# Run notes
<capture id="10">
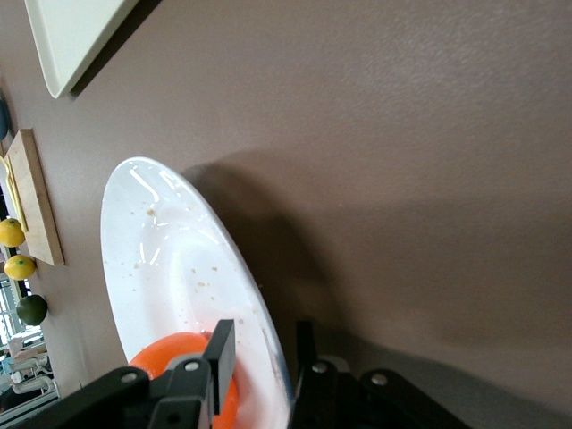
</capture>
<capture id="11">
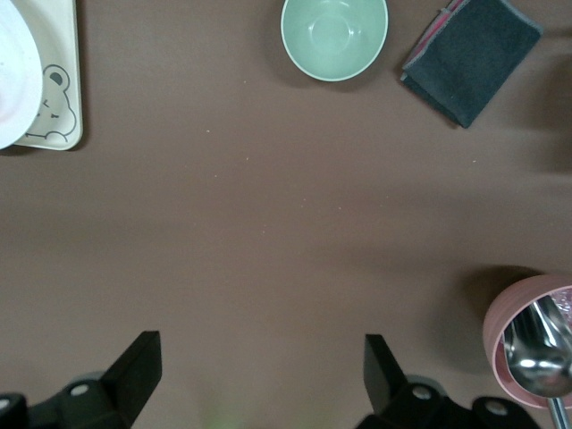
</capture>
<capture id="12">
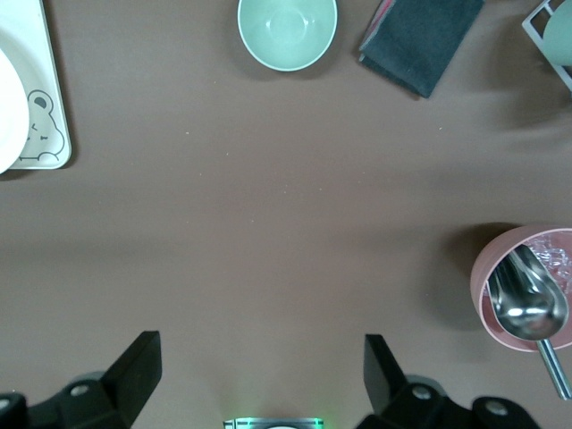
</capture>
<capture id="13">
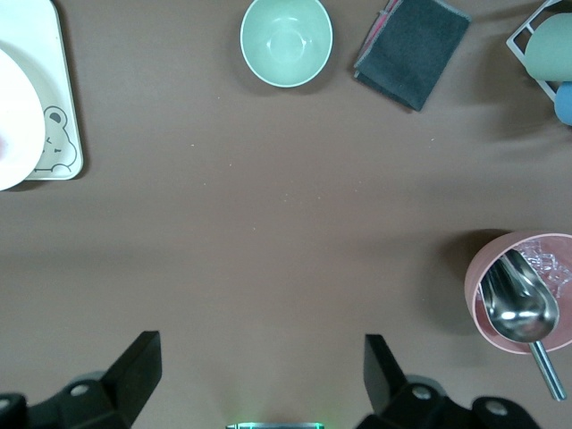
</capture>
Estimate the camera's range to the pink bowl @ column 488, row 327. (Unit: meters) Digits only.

0.545

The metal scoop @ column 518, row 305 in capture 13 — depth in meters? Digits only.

0.535

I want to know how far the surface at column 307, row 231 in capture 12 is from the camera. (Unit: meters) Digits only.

0.559

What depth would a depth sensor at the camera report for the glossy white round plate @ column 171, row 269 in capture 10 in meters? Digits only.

0.246

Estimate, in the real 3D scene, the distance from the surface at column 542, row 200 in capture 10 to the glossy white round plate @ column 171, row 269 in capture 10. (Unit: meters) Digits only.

0.221

